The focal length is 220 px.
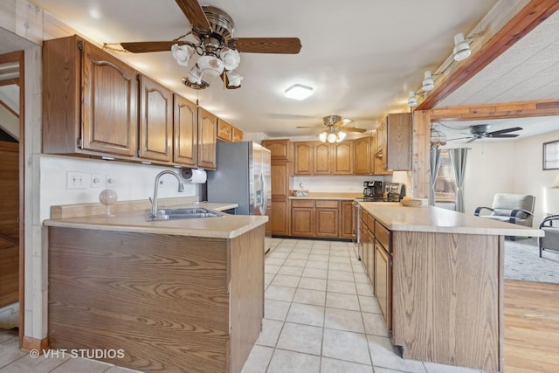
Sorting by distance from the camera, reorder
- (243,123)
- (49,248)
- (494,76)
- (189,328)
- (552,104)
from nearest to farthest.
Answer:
(189,328) → (49,248) → (494,76) → (552,104) → (243,123)

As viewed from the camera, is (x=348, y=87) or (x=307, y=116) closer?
(x=348, y=87)

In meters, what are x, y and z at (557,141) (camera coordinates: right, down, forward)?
(5.22, -0.85, 4.18)

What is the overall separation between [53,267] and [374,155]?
4344 millimetres

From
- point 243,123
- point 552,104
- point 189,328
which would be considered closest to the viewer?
point 189,328

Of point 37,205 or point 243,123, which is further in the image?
point 243,123

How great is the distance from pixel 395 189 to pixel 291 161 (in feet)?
6.92

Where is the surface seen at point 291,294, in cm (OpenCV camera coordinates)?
(12, 110, 226)

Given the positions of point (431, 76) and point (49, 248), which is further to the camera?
point (431, 76)

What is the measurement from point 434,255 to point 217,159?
2611 millimetres

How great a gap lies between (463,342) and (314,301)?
1.11 metres

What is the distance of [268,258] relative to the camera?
11.2 feet

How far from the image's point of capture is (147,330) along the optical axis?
4.30ft

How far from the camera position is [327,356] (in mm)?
1449

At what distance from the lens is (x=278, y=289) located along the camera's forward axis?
2.37 meters

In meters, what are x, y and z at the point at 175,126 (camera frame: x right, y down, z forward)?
(-1.04, -0.60, 2.22)

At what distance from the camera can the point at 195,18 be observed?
3.94 feet

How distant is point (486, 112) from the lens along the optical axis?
2576 millimetres

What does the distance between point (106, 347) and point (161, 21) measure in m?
2.19

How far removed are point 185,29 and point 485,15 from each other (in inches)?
81.1

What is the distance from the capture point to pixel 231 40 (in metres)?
1.44

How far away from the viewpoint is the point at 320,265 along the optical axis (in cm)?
310

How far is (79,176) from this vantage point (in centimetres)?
167
